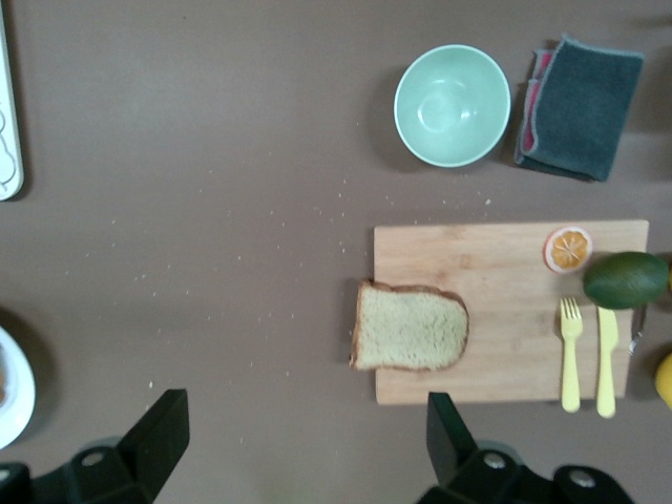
Suppose the fingers open to 5.9 centimeters. Is the slice too wide to slip between them? (Y/N)
Answer: Y
To sit in the horizontal centre of the image, should the cutting board seen at (x=490, y=263) move right or left?
Answer: left
